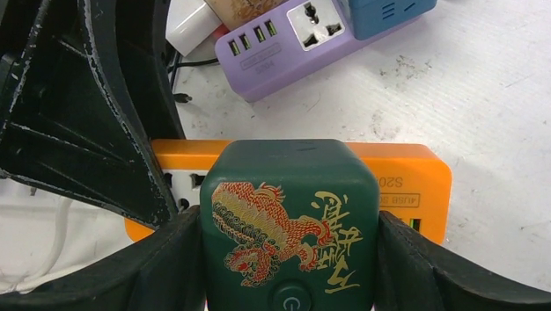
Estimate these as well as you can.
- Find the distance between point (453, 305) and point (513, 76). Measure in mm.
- About 250 millimeters, straight-line.
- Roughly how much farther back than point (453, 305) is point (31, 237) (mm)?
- Point (31, 237) is farther by 293 millimeters.
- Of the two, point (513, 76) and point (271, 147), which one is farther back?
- Point (513, 76), it's more distant.
